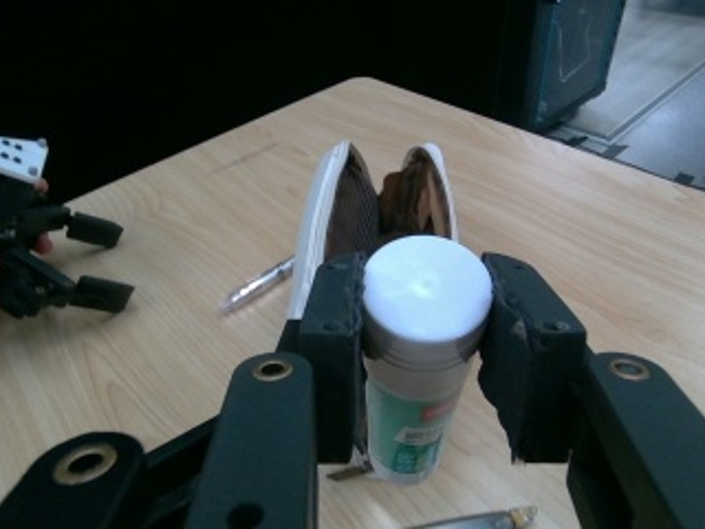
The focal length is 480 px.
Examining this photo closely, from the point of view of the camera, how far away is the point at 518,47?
4.478ft

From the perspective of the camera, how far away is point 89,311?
392mm

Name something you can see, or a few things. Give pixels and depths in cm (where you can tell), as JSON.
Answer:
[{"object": "open pencil case", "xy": [384, 203]}, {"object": "white-capped glue stick", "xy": [417, 364], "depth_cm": 8.8}]

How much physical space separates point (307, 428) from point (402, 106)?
0.593 metres

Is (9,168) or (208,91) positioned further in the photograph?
(208,91)

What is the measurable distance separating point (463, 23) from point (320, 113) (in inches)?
33.90

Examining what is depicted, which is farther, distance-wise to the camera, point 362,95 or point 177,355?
point 362,95

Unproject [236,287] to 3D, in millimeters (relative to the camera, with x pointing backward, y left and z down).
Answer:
(-381, 90, 18)

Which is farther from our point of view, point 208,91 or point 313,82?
point 313,82

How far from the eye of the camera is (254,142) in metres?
0.573

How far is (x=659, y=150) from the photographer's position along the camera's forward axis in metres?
1.624

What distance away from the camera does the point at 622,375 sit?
0.066 m

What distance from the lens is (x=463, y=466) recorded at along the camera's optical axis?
0.265m

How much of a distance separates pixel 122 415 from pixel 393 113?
0.444 meters

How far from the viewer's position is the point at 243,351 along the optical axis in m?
0.343

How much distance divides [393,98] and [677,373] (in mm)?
470

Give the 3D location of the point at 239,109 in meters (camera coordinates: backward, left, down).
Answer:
(-1.005, 0.233, -0.322)

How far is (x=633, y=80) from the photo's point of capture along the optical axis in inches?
80.61
